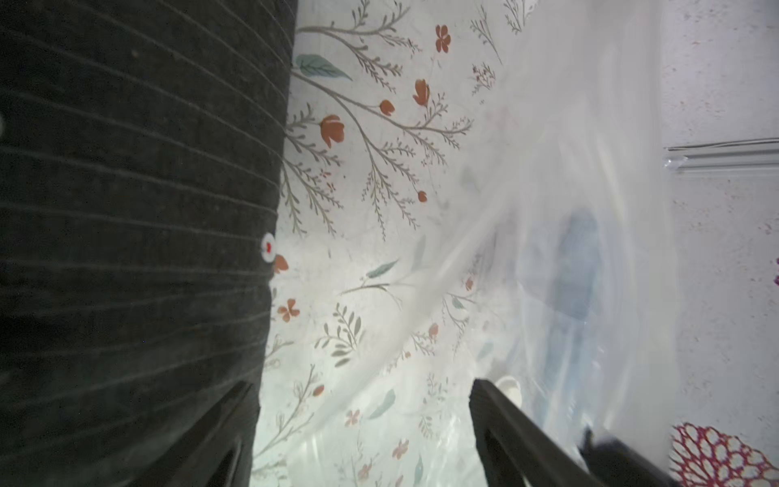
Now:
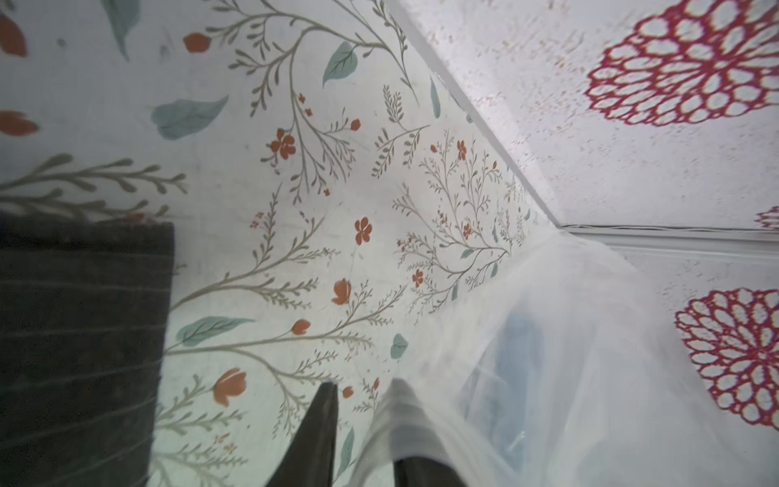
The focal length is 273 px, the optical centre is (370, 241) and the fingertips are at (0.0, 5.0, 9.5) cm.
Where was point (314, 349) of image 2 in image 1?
[397, 136]
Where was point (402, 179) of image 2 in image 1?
[480, 2]
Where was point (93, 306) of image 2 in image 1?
out of view
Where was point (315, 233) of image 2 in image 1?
[402, 19]
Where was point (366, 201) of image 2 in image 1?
[446, 8]
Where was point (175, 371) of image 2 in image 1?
[295, 91]
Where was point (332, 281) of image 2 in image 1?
[413, 76]
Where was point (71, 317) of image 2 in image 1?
out of view
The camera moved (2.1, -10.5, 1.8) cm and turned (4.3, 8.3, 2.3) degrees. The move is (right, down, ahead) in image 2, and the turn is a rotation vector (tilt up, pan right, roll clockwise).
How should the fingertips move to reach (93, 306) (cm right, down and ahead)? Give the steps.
Match in image 1: out of view, so can't triangulate
Depth ≈ 8.9 cm
Right of the camera = (x - centre x) × depth / focal length = (93 - 370) × 8.9 / 273 = -9.0 cm
Down from the camera = (y - centre y) × depth / focal length = (306 - 241) × 8.9 / 273 = 2.1 cm
Offset = (right, down, depth) - fingertips = (-9.0, 2.1, 8.9) - (0.0, 5.0, 9.5) = (-9.0, -2.9, -0.6) cm
Is that point where the fingertips would close? no
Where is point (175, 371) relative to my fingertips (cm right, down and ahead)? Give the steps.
Match in image 1: (295, 91)
Lens distortion: small
Without the rotation = (295, 91) rotated by (-4.3, -8.3, -2.3) degrees = (248, 114)
Parallax in y = 114 - 371 = -257 px
Pixels from centre = 114 - 241 = -127 px
Depth = (focal length × move down - pixels from centre × move ahead) / parallax = (273 × (-10.5) - (-127) × 1.8) / (-257) = (-2866.5 - (-228.6)) / (-257) = -2637.9 / (-257) = 10.3 cm
Right of the camera ≈ -7.4 cm
Down from the camera ≈ 4.6 cm
Offset = (right, down, depth) - fingertips = (-7.4, 4.6, 10.3) - (0.0, 5.0, 9.5) = (-7.4, -0.4, 0.8) cm
Is that point where the fingertips would close? no
